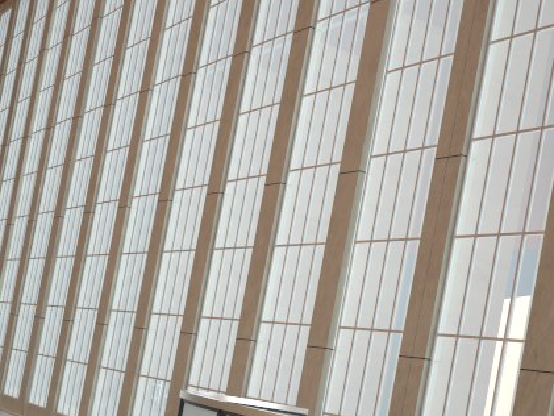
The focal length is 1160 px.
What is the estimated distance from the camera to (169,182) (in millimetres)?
31846

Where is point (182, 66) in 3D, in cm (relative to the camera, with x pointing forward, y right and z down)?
(3339, -262, -388)

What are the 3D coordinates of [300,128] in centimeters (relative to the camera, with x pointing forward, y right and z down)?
(2586, 53, -171)

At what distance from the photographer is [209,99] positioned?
30.9m

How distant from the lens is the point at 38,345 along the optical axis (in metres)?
39.8

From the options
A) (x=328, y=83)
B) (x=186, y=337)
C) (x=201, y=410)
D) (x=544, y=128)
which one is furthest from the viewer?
(x=186, y=337)

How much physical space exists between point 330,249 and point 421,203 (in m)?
2.83

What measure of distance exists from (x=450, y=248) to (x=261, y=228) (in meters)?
7.26

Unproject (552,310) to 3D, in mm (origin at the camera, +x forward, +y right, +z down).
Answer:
(16747, 4002, 1470)

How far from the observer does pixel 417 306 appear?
1986 centimetres

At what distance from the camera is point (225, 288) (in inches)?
1078

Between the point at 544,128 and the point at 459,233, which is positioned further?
the point at 459,233

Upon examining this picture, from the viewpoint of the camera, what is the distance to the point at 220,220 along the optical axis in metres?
28.6

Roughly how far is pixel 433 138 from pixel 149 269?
41.7 ft

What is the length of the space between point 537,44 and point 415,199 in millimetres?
3626

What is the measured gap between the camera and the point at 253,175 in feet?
90.2

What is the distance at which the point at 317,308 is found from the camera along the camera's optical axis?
75.3 feet

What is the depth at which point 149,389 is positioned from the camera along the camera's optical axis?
30.2m

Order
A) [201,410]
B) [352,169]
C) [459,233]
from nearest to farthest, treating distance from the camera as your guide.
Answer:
[201,410]
[459,233]
[352,169]

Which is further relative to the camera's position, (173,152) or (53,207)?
(53,207)

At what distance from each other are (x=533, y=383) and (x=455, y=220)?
387 cm

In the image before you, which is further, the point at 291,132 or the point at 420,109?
the point at 291,132

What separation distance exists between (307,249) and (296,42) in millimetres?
5137
